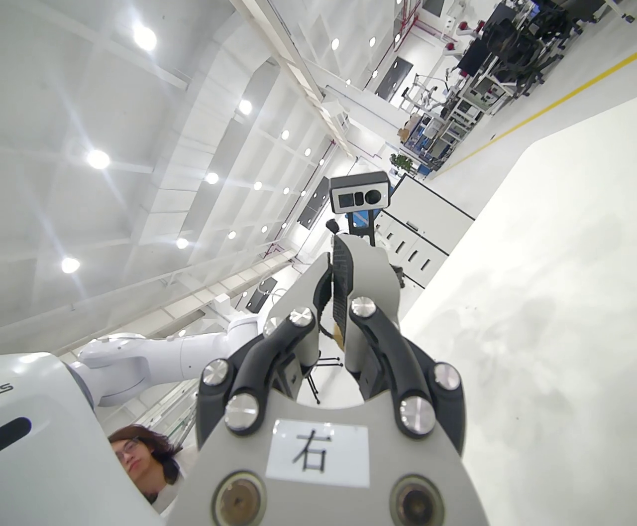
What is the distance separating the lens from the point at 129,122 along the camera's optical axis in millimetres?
2345

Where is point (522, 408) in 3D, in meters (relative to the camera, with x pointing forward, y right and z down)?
(0.197, 0.175, 0.138)

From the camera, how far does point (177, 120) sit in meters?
2.786

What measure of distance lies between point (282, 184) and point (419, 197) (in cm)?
430.3

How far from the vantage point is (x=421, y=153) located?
5.565 meters

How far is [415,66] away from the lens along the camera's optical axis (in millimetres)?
5640

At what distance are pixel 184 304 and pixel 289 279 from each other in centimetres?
260.9

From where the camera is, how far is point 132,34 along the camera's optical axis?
188.4cm

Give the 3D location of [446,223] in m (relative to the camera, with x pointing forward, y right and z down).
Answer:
(1.882, 0.974, -0.231)

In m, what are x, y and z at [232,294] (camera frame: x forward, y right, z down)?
(5.827, -2.279, 1.037)

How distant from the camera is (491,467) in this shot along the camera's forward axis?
0.619ft

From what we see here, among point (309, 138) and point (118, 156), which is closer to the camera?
point (118, 156)

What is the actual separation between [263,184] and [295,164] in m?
1.042

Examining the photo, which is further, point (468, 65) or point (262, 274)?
point (262, 274)

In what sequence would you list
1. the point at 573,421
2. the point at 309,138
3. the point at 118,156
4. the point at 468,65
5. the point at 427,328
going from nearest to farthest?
the point at 573,421 < the point at 427,328 < the point at 118,156 < the point at 468,65 < the point at 309,138

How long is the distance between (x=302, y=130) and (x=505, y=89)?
3.705 meters

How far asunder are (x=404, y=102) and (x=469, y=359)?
6.995m

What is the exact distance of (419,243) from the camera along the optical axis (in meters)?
1.918

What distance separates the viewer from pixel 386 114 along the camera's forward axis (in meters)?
4.601

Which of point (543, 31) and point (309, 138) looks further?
point (309, 138)

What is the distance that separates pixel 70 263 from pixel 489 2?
8.134 m

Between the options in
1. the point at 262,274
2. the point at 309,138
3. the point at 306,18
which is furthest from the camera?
the point at 262,274

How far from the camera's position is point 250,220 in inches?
214.69
